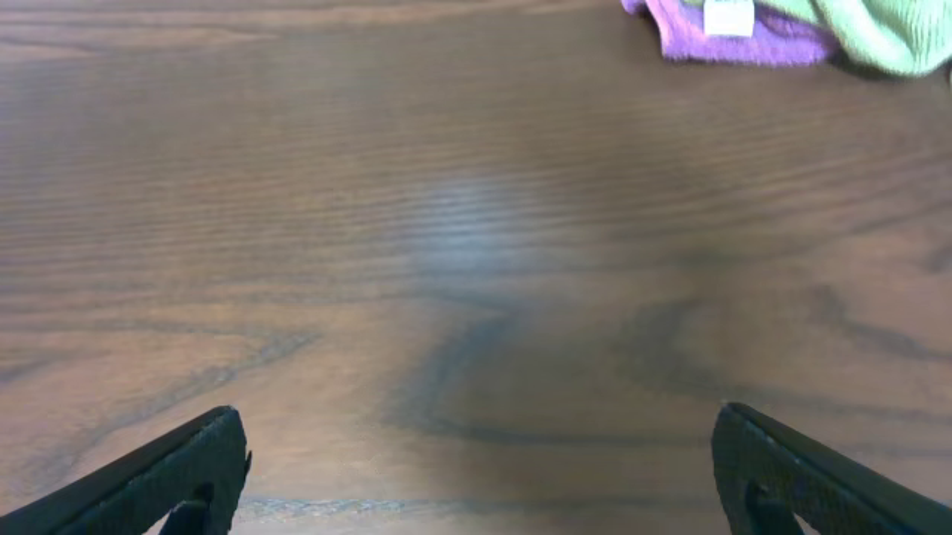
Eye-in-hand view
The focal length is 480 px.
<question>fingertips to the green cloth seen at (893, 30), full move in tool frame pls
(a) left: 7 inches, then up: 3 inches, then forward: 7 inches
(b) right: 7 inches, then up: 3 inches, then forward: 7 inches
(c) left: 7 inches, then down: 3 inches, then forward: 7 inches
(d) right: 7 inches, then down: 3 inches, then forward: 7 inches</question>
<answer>b</answer>
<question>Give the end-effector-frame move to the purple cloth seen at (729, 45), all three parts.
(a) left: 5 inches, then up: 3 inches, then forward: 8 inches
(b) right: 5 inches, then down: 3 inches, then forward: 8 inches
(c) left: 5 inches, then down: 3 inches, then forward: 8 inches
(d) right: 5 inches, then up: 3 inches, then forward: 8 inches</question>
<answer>d</answer>
